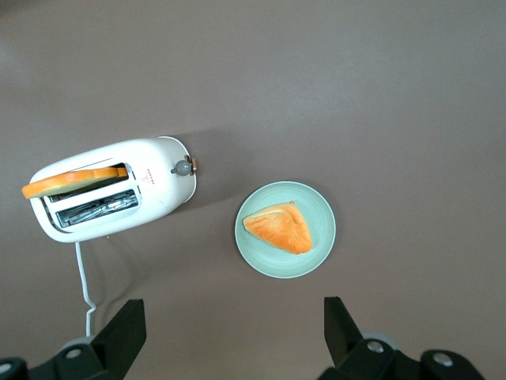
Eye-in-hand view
Prompt: Could you tell me how far to the left or right the triangular pastry at 278,226 is from the fingers? A rough figure will do.
Response: 5 cm to the right

Prompt: What's the sideways correction so the jaws line up with the toaster button at 183,168? A rough figure will do.
Response: 10 cm to the left

Prompt: How far does the hand need to go straight ahead to be even with the triangular pastry at 278,226? A rough figure will do.
Response: 42 cm

Prompt: What is the depth gap between the gripper fingertips and the toaster button at 183,168, along the approach direction only? A rough figure will do.
Response: 32 cm

